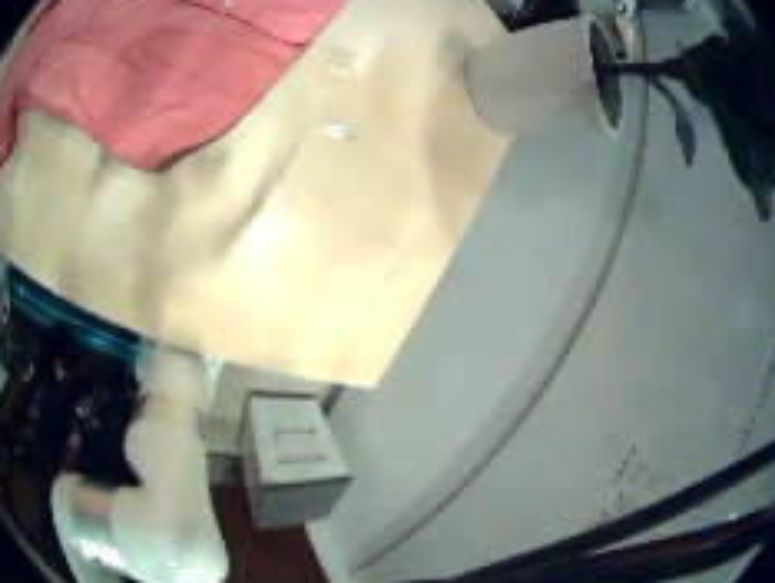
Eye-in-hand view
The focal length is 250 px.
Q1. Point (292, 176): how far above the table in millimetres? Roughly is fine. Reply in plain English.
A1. Its height is 0 millimetres.

